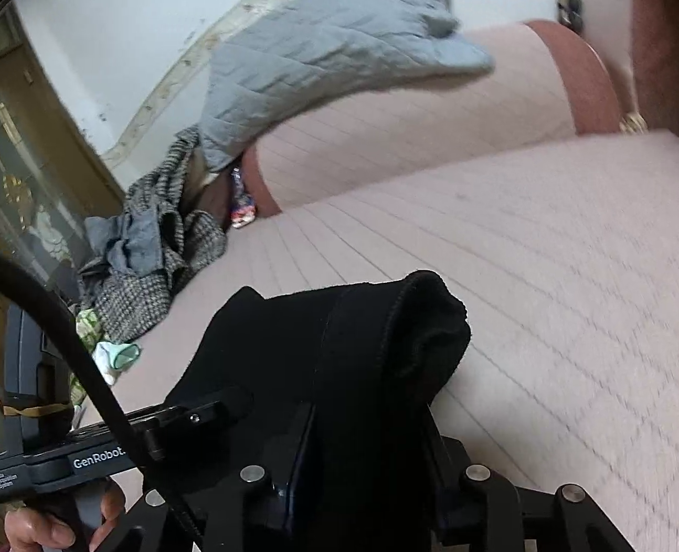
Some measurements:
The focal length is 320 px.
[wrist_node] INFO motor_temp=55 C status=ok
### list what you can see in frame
Black cloth, gripper, a hand, pink upholstery, a grey quilted cloth, a checked fabric, a small shiny packet and a wall.

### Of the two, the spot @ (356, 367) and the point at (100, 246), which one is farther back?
The point at (100, 246).

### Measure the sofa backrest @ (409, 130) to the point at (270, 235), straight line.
~31.3 centimetres.

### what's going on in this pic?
A hand-held gripper is at a piece of black cloth over a pale pink padded surface, with other fabrics piled farther back.

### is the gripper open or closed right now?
It's partly open, with its jaws on either side of some black fabric.

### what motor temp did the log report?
55 C

